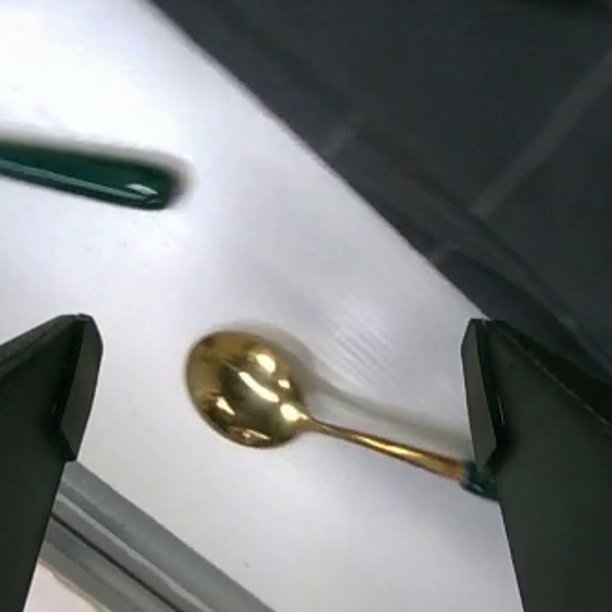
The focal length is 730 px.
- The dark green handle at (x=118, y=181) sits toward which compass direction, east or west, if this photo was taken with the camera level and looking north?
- West.
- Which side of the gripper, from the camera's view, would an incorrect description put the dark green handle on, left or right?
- Right.
